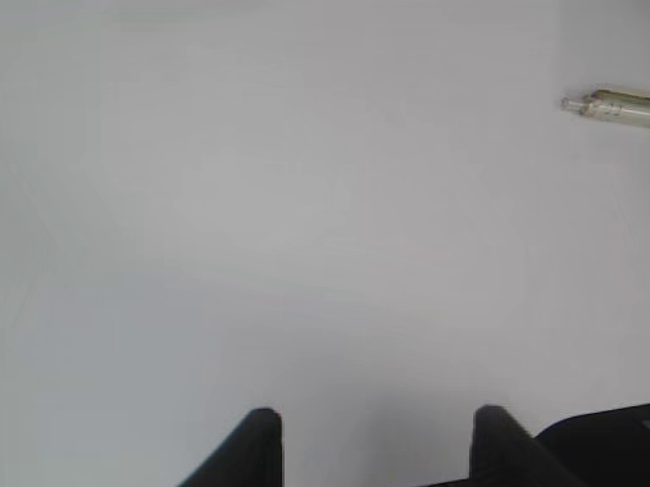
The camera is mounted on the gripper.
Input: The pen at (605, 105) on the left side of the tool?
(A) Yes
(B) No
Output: (B)
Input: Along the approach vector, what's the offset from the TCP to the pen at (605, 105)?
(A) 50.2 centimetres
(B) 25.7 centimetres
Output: (B)
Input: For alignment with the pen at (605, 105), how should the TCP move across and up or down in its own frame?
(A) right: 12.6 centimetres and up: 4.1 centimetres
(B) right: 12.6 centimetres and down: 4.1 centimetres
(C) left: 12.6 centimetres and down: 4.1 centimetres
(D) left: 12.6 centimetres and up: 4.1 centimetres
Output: (A)
